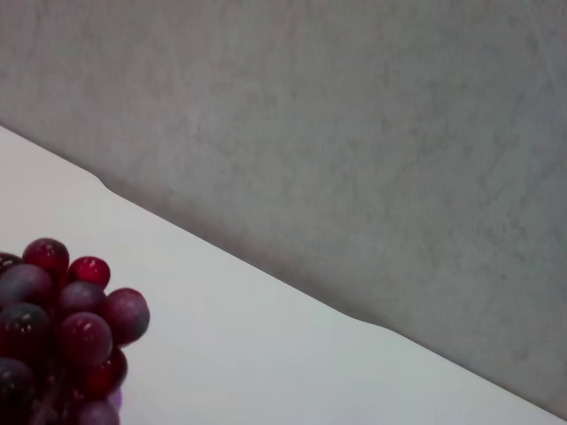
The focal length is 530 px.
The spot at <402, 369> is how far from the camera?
Its depth is about 20.3 in.
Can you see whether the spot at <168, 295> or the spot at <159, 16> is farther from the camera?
Looks like the spot at <159, 16>.
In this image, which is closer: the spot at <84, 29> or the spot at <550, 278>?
It's the spot at <550, 278>.
